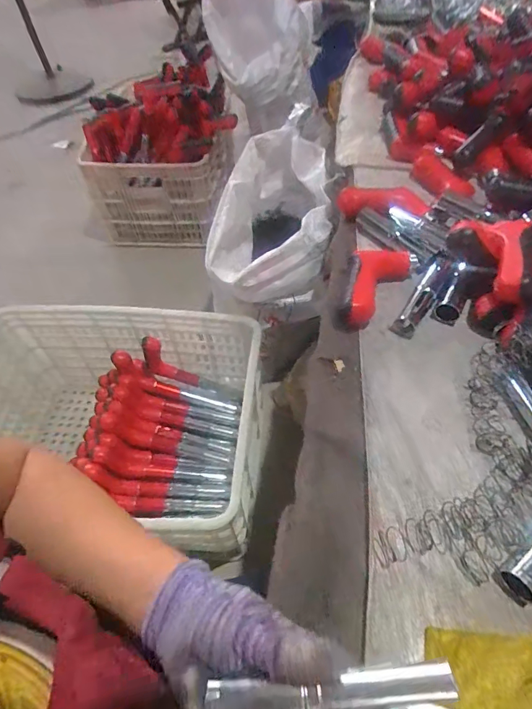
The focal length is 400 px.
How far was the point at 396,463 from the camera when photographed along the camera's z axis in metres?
0.389

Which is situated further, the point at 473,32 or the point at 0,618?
the point at 473,32

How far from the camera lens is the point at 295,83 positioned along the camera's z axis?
4.122 feet

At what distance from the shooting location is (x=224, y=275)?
2.710 feet

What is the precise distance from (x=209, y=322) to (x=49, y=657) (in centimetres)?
68.0

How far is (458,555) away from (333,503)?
0.109 metres

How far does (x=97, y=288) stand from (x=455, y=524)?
63.72 inches

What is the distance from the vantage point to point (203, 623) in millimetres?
251

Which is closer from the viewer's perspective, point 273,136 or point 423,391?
point 423,391

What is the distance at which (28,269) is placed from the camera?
1632 mm

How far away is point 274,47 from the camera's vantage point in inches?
44.74

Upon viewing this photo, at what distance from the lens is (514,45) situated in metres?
0.728

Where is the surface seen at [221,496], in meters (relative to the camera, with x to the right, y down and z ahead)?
(-0.095, 0.305, 0.867)

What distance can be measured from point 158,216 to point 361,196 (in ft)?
3.185

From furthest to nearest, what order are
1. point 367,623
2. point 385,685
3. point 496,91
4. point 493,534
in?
point 496,91
point 493,534
point 367,623
point 385,685

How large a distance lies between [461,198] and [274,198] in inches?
22.27

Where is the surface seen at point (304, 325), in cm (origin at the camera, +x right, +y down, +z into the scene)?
(8.8, -6.8, 93.6)

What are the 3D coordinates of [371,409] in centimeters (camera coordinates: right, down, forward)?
(10.9, 5.7, 41.8)

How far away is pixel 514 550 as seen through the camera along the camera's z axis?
1.114ft

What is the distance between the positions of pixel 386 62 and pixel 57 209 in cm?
114.8

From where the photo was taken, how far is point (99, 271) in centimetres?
158.6

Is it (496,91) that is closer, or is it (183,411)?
(496,91)

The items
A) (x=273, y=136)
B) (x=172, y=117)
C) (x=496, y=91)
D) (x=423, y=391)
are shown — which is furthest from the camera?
(x=172, y=117)
